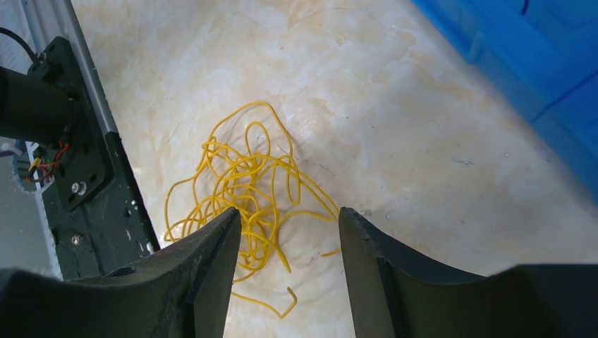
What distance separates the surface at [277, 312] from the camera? 20.8 centimetres.
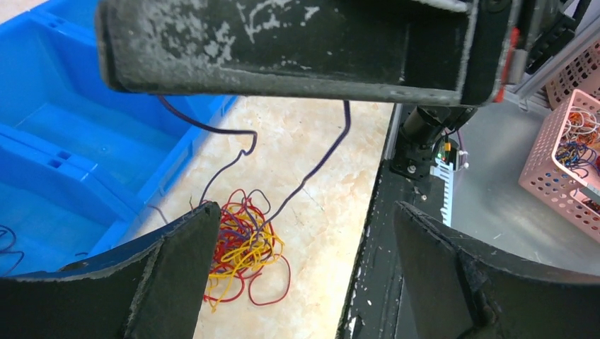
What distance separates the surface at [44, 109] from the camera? 41.9 centimetres.
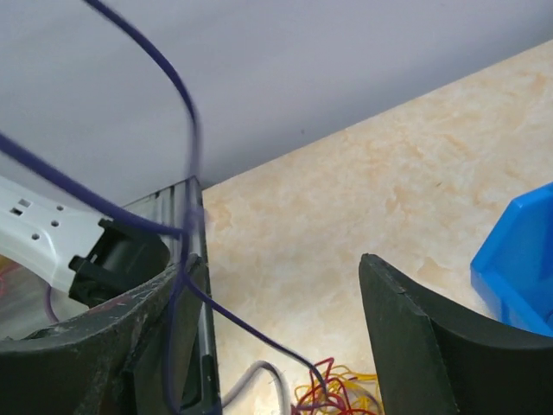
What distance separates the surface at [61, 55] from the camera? 53.0 centimetres.
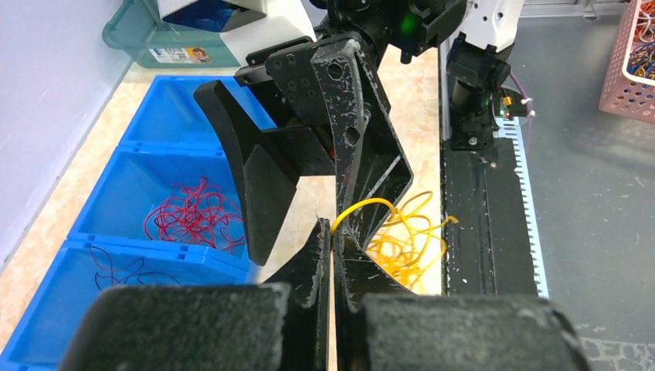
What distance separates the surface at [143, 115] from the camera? 54.2 centimetres.
